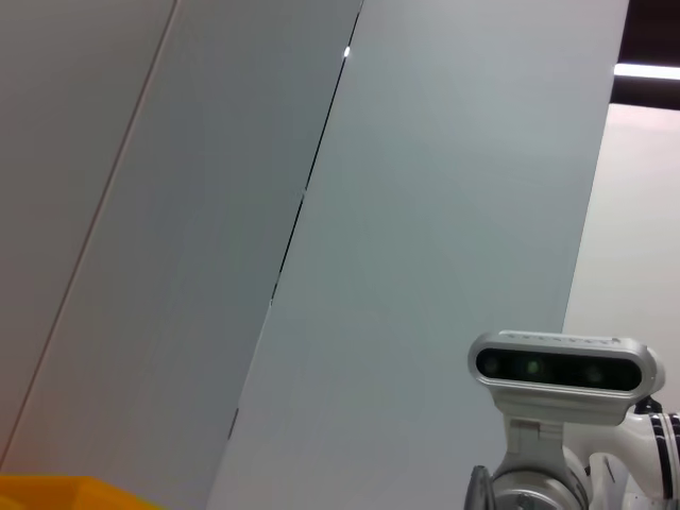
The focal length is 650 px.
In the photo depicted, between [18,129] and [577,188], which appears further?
[577,188]

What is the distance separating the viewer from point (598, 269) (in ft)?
9.318

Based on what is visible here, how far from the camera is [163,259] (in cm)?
68.2

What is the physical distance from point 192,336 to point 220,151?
221mm

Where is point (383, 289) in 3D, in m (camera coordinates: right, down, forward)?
(0.072, 0.045, 0.919)

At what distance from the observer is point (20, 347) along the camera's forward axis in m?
0.530

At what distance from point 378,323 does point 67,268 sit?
463 millimetres

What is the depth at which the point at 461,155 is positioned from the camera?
0.942 metres

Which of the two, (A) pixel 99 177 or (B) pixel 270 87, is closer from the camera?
(A) pixel 99 177

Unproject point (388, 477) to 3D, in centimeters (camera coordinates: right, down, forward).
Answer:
(7.3, 28.8, 85.1)

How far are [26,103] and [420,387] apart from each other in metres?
0.593

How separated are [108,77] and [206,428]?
0.487 metres

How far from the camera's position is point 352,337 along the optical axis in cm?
91.3

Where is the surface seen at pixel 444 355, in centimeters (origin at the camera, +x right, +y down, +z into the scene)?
(15.1, 13.2, 87.4)

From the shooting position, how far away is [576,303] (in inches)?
110.90

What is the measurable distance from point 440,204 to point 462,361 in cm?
22.6

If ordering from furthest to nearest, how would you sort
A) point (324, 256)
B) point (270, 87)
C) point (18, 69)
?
1. point (324, 256)
2. point (270, 87)
3. point (18, 69)

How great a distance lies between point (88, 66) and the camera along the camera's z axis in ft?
1.747

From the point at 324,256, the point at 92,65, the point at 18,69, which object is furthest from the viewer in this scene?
the point at 324,256

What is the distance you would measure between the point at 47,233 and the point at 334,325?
0.473 meters

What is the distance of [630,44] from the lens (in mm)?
3910

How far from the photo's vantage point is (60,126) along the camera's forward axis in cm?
51.9

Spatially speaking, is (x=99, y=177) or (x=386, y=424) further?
(x=386, y=424)
